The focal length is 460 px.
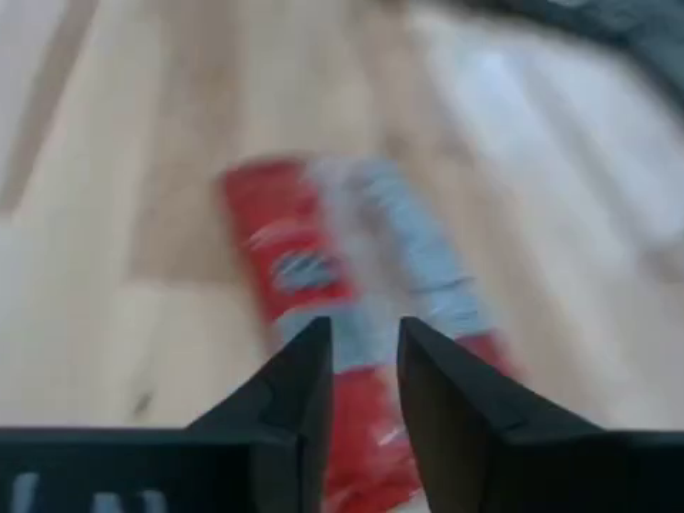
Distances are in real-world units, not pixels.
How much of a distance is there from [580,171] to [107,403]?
35.3cm

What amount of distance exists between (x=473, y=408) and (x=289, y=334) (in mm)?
123

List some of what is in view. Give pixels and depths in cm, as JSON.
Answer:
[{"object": "bag", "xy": [346, 272], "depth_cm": 20.8}]

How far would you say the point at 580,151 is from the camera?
38.0cm

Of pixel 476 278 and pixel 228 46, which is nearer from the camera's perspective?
pixel 476 278

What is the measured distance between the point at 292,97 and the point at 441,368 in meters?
0.253

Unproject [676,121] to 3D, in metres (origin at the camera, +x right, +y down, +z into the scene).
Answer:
(0.352, -0.142, 0.495)

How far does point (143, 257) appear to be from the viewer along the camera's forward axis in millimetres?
188

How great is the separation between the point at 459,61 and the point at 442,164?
162 millimetres

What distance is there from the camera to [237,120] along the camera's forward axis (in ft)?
0.861

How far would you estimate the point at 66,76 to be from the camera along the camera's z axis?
23.8 cm

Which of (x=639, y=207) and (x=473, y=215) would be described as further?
(x=639, y=207)

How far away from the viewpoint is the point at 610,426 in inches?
8.45

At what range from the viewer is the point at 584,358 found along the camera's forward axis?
0.777 feet

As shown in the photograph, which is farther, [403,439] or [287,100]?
[287,100]

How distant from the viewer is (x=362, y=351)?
0.183m

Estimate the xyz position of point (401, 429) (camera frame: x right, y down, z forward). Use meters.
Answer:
(0.021, 0.063, 0.168)

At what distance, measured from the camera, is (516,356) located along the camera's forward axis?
222mm
